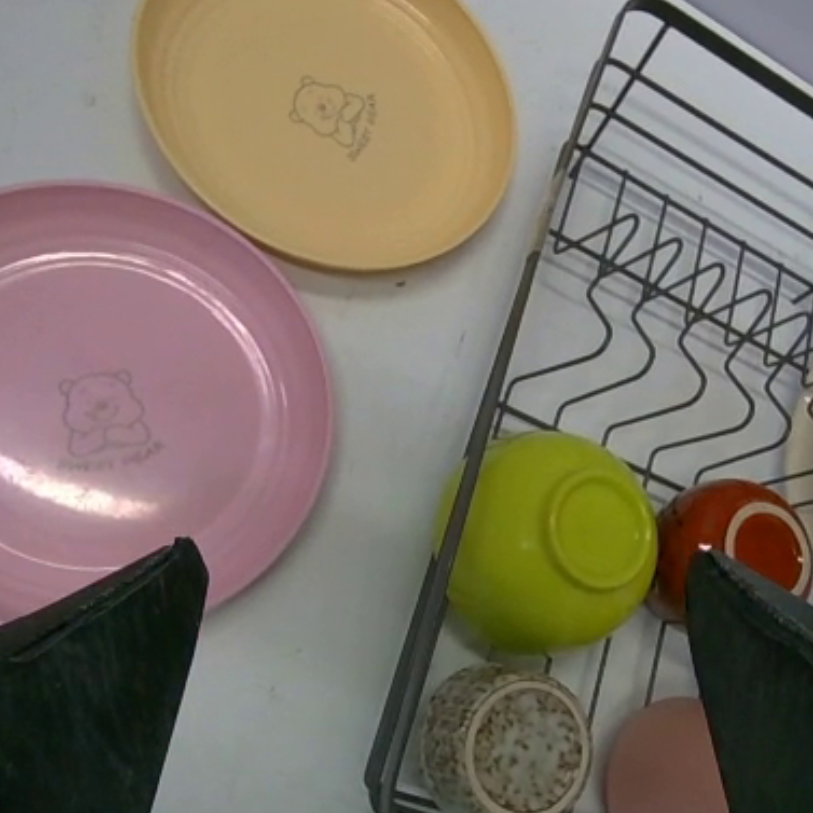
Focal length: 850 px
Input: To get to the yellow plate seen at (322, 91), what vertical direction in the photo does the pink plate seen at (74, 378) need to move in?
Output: Up
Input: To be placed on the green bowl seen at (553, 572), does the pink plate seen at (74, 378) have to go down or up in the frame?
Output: Down
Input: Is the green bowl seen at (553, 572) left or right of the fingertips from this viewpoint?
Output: Right
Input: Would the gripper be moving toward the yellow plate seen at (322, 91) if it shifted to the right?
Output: No
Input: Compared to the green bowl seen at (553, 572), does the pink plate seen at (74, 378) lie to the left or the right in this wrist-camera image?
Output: Left
